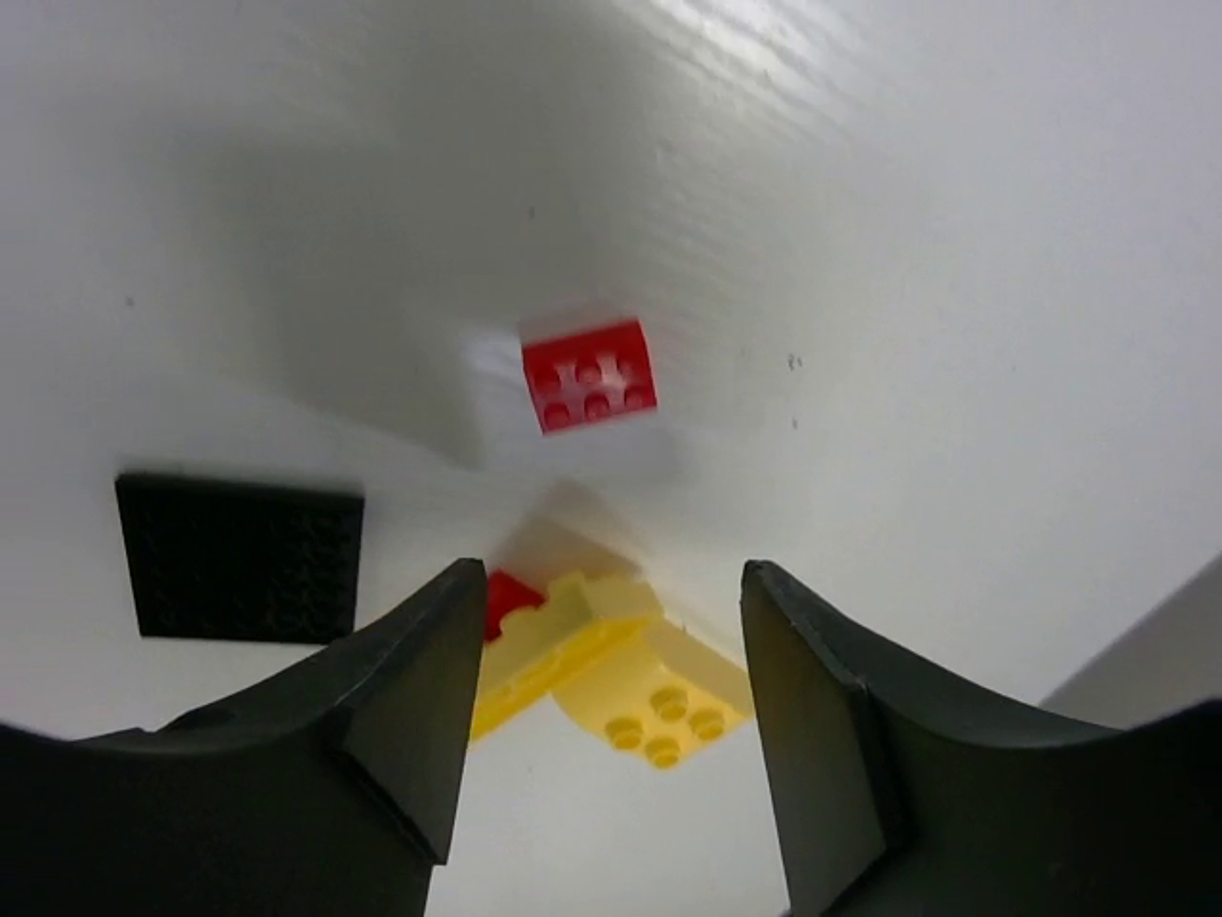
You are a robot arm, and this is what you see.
Q1. In a smallest-to-largest lineup, would putting the flat black plate @ (x=241, y=556) before the single red brick @ (x=590, y=375) be a mistake?
A) yes B) no
A1. A)

Q2. Claim one says the flat black plate @ (x=241, y=556) is the smaller object; claim two says the single red brick @ (x=590, y=375) is the smaller object. Which is wrong, claim one or claim two?
A) claim two B) claim one
A2. B)

